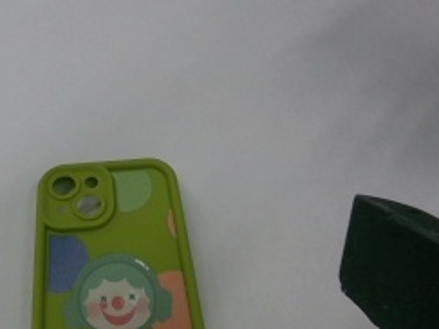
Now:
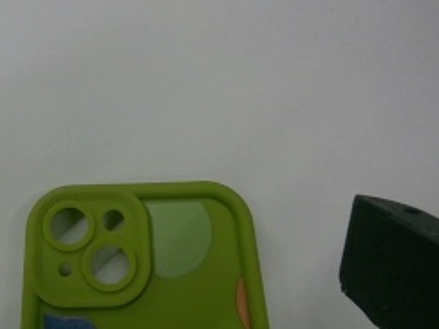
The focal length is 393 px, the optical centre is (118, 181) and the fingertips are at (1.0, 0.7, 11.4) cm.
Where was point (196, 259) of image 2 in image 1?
[142, 201]
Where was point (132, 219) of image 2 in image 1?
[103, 181]
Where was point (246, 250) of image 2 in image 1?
[173, 194]
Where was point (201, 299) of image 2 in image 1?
[146, 222]
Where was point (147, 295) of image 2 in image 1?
[112, 222]
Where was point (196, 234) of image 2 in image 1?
[142, 188]
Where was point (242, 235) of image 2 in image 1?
[171, 188]
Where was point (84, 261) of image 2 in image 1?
[73, 204]
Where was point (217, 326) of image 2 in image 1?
[157, 236]
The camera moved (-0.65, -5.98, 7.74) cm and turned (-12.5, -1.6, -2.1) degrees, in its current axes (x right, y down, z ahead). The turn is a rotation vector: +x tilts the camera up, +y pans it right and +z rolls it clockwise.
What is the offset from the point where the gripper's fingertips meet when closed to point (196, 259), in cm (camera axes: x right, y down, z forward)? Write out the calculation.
Match in image 1: (142, 201)
Lens distortion: small
With the camera's turn undone = (142, 201) rotated by (12.5, 1.6, 2.1) degrees = (154, 116)
Disparity in y = 116 - 259 = -143 px
Pixels from centre = 116 - 181 = -65 px
Depth = (focal length * move down - pixels from centre * move ahead) / disparity = (393 * (-5.98) - (-65) * 7.74) / (-143) = (-2350.14 - (-503.1)) / (-143) = -1847.04 / (-143) = 12.9 cm
Right of the camera = (x - centre x) * depth / focal length = (196 - 118) * 12.9 / 393 = 2.6 cm
Down from the camera = (y - centre y) * depth / focal length = (259 - 181) * 12.9 / 393 = 2.6 cm
From the fingertips = (right, down, depth) - fingertips = (2.6, 2.6, 12.9) - (1.0, 0.7, 11.4) = (1.6, 1.9, 1.5) cm
Between the fingers? no
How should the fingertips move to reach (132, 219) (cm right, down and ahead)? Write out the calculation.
Match in image 1: (103, 181)
Lens distortion: small
With the camera's turn undone = (103, 181) rotated by (12.5, 1.6, 2.1) degrees = (115, 94)
Disparity in y = 94 - 219 = -125 px
Pixels from centre = 94 - 181 = -87 px
Depth = (focal length * move down - pixels from centre * move ahead) / disparity = (393 * (-5.98) - (-87) * 7.74) / (-125) = (-2350.14 - (-673.38)) / (-125) = -1676.76 / (-125) = 13.4 cm
Right of the camera = (x - centre x) * depth / focal length = (132 - 118) * 13.4 / 393 = 0.5 cm
Down from the camera = (y - centre y) * depth / focal length = (219 - 181) * 13.4 / 393 = 1.3 cm
From the fingertips = (right, down, depth) - fingertips = (0.5, 1.3, 13.4) - (1.0, 0.7, 11.4) = (-0.5, 0.6, 2.0) cm
Between the fingers? no
